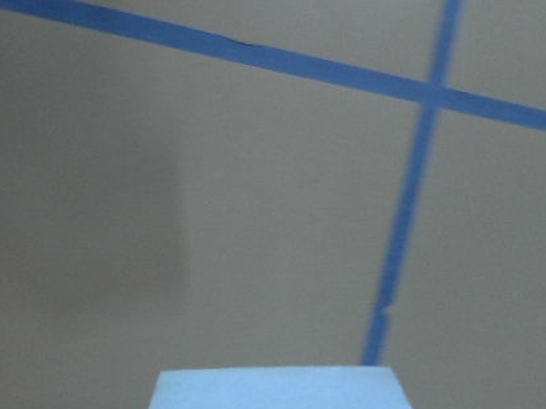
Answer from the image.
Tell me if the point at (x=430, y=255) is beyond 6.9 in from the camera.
yes
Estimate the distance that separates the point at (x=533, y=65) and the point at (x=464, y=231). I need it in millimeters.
About 90 mm apart.
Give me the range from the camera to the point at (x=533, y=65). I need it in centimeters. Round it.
The camera is 31 cm from the point at (x=533, y=65).
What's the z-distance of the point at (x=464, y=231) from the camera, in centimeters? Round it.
Somewhere near 31 cm.
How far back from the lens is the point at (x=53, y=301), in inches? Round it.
I'd estimate 10 in.
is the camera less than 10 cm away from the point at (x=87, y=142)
no
